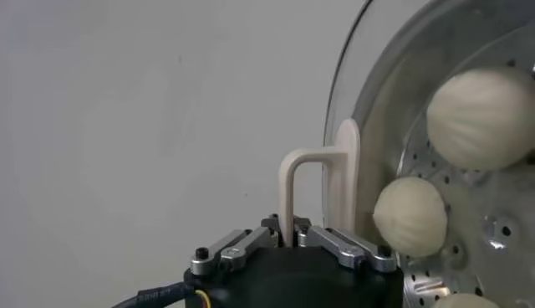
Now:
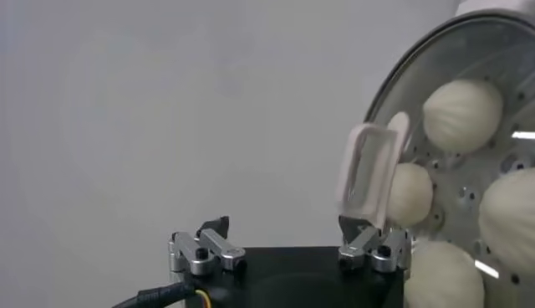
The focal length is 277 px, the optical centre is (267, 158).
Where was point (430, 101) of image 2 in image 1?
[435, 102]
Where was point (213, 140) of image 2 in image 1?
[177, 159]
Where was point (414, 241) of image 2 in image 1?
[427, 276]
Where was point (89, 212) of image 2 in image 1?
[44, 260]
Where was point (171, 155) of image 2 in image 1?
[130, 182]
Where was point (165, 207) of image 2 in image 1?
[133, 243]
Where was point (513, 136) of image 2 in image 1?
out of view
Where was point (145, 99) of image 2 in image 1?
[87, 121]
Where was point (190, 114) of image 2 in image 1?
[144, 132]
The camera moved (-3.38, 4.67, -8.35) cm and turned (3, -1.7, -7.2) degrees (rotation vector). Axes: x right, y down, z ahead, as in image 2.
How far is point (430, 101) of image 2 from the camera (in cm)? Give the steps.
Match in image 1: (435, 102)
Lens distortion: small
With the camera's turn undone = (435, 102) rotated by (-3, 1.7, 7.2) degrees = (450, 138)
Parallax in y = 138 − 101 = 37 px
Pixels from centre = 138 − 158 = -20 px
Depth = (focal length × move down − pixels from centre × move ahead) ÷ parallax = (277 × 4.67 − (-20) × (-8.35)) ÷ 37 = (1293.59 − 167) ÷ 37 = 1126.59 ÷ 37 = 30.4 cm
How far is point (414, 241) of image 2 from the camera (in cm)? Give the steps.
Match in image 1: (427, 276)
Lens distortion: small
With the camera's turn undone = (427, 276) rotated by (-3, 1.7, 7.2) degrees = (425, 316)
Parallax in y = 316 − 241 = 75 px
Pixels from centre = 316 − 158 = 158 px
Depth = (focal length × move down − pixels from centre × move ahead) ÷ parallax = (277 × 4.67 − 158 × (-8.35)) ÷ 75 = (1293.59 − (-1319.3)) ÷ 75 = 2612.89 ÷ 75 = 34.8 cm
